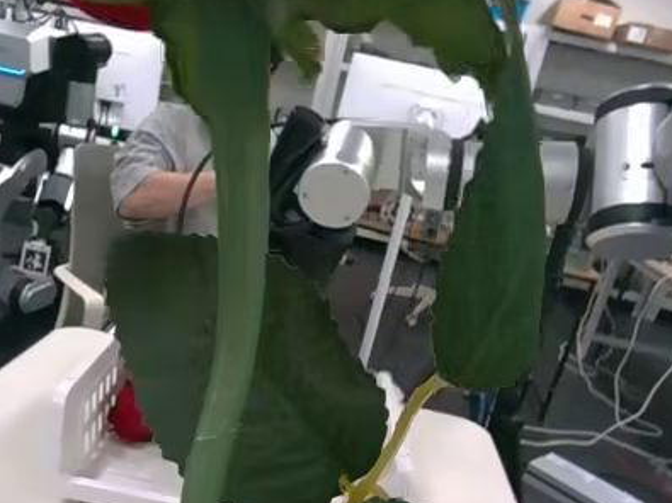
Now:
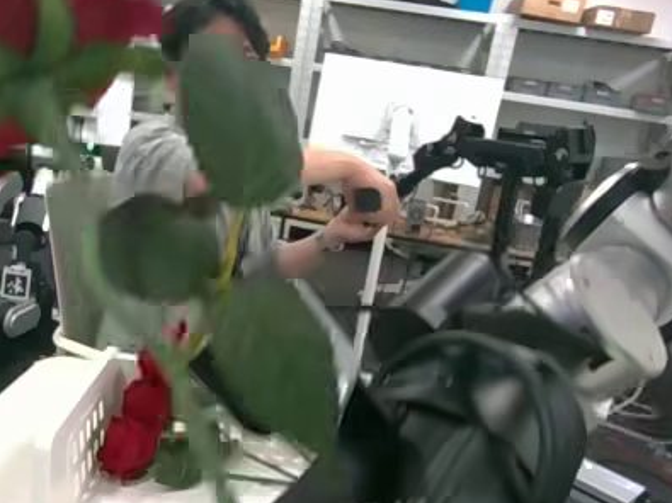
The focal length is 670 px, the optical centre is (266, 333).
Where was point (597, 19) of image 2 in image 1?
[629, 36]
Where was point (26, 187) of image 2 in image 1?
[50, 166]
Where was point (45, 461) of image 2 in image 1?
[57, 415]
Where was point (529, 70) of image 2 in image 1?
[557, 83]
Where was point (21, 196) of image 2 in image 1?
[45, 174]
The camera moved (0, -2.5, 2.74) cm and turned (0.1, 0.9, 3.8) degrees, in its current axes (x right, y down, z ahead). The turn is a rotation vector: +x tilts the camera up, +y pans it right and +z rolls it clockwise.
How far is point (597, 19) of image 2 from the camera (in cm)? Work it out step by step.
Match in image 1: (629, 36)
Lens distortion: small
Without the rotation = (629, 36) rotated by (-0.1, -0.9, -3.8) degrees = (595, 17)
Shift in x = 595 − 597 = -2 px, too small to triangulate
Depth ≈ 443.9 cm
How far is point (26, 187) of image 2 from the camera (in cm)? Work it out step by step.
Match in image 1: (50, 166)
Lens distortion: small
Without the rotation = (50, 166) rotated by (-0.1, -0.9, -3.8) degrees = (28, 181)
Shift in y = 181 − 187 = -6 px, too small to triangulate
Depth ≈ 223.9 cm
